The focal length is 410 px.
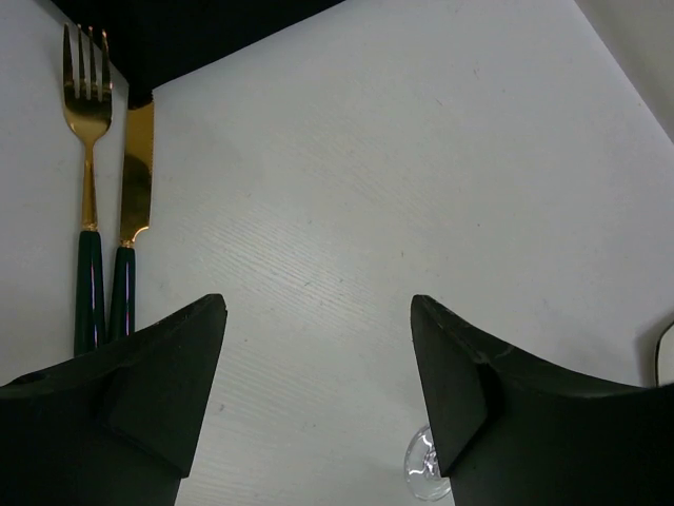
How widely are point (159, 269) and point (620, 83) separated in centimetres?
64.0

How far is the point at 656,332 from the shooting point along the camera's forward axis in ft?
1.914

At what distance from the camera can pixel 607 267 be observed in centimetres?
51.8

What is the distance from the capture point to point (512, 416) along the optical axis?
0.070 meters

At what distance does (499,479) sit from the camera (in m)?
0.077

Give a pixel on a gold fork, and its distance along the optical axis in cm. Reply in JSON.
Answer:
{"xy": [86, 117], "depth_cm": 22.8}

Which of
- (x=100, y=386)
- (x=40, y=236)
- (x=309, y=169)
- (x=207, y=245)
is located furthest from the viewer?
(x=309, y=169)

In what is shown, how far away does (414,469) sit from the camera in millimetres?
340

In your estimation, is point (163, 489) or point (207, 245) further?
point (207, 245)

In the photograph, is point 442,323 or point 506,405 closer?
point 506,405

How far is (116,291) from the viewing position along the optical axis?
0.752ft

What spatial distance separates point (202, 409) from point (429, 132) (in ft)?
1.023

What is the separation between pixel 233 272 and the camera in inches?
10.59

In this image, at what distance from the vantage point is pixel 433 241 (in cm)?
36.3

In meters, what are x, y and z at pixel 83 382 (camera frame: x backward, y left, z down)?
(-0.072, 0.045, 0.022)

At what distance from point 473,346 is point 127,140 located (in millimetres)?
228

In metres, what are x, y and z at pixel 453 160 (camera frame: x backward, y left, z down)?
(-0.380, -0.105, -0.091)

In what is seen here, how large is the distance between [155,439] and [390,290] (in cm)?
25.7
